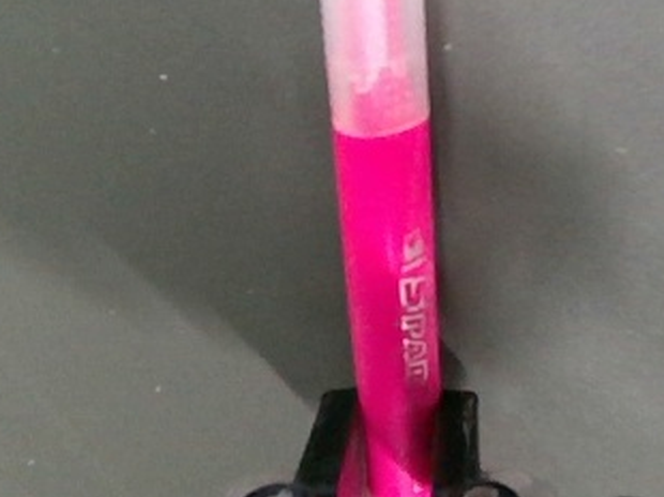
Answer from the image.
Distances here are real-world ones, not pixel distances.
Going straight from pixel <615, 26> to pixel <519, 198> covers 3 centimetres.
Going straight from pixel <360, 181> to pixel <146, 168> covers 5 centimetres.
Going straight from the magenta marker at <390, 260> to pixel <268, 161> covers 3 centimetres.
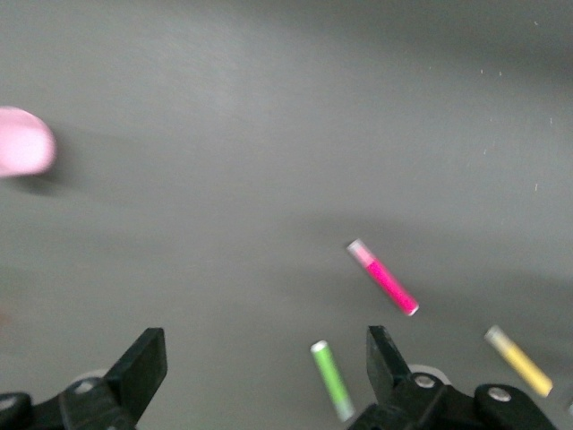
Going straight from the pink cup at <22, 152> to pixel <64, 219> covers 10 centimetres.
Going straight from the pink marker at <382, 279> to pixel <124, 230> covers 36 centimetres.
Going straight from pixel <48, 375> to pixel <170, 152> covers 41 centimetres.
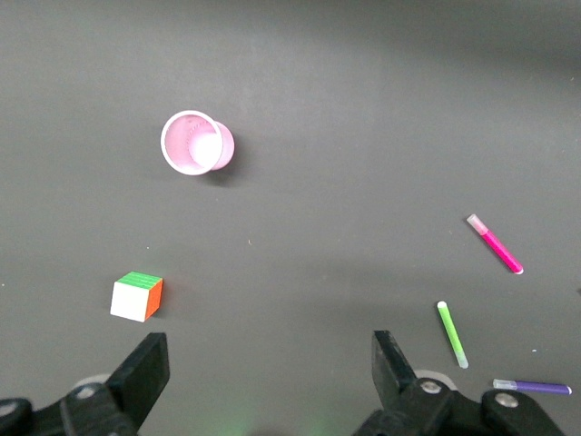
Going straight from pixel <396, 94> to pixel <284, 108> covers 18 centimetres.
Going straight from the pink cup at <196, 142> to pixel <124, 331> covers 39 centimetres.
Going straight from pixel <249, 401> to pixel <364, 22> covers 71 centimetres.
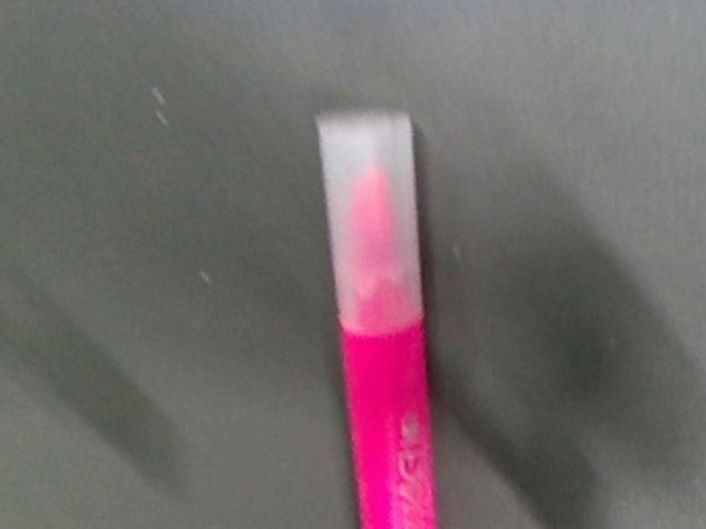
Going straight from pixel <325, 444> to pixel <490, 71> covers 8 centimetres.
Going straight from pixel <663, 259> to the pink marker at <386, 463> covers 7 centimetres.
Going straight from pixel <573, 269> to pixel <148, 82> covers 8 centimetres.
